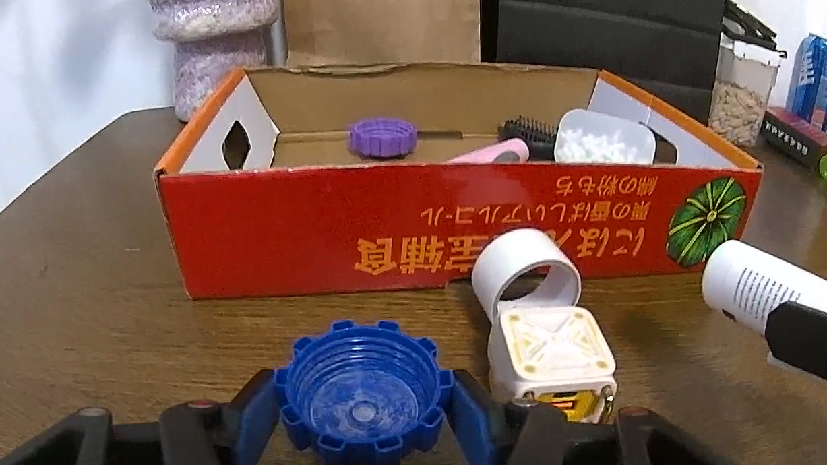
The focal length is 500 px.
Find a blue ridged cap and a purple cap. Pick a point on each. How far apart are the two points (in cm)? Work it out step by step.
Blue ridged cap: pixel (366, 393), depth ~ 14.9 cm
Purple cap: pixel (373, 137), depth ~ 38.2 cm
Offset across the image ~ 13.4 cm
Depth offset = 38.2 - 14.9 = 23.3 cm
Distance = sqrt(offset across the image**2 + depth offset**2) = sqrt(13.4**2 + 23.3**2) = 26.9 cm
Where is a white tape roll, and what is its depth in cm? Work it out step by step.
Position in the image: (523, 250)
Edges: (471, 283), (570, 261)
Size in the image = sqrt((570 - 471)**2 + (283 - 261)**2) = 101 px
Actual size ~ 4.5 cm
Distance from the camera = focal length * actual size / size in the image = 500 * 4.5 / 101 = 22.3 cm
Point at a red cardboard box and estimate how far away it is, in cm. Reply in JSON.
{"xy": [268, 205], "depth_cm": 21.8}
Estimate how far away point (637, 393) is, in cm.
18.9
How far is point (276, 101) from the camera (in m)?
0.415
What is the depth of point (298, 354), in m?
0.151
